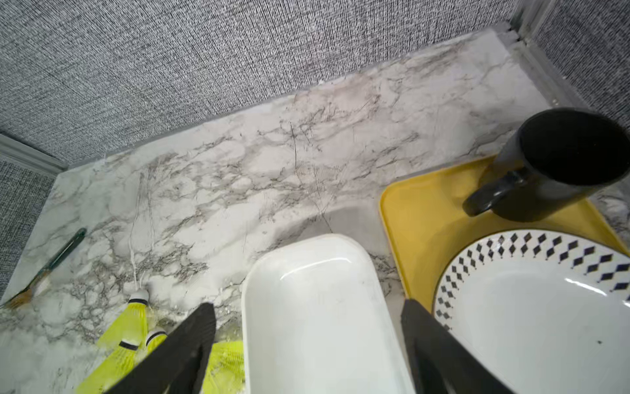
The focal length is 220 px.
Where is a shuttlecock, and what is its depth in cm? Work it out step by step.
Pixel: (128, 329)
Endpoints: (119, 316), (146, 336)
Size in pixels = sqrt((146 - 119)^2 + (336 - 316)^2) = 34 px
Real size ≈ 5.4 cm
Depth = focal length * real size / size in pixels = 220 * 5.4 / 34 = 34.9 cm
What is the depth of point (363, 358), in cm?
26.6
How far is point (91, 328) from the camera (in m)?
0.40
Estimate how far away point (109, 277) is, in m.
0.43
